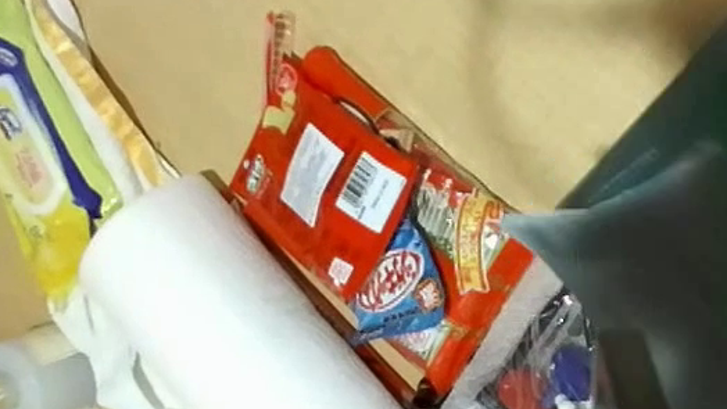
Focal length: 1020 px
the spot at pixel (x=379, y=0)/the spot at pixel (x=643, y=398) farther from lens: The spot at pixel (x=379, y=0)
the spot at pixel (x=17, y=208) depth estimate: 33in
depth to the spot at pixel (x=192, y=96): 29in
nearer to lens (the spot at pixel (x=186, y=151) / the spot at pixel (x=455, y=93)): The spot at pixel (x=455, y=93)
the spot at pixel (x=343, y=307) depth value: 27in
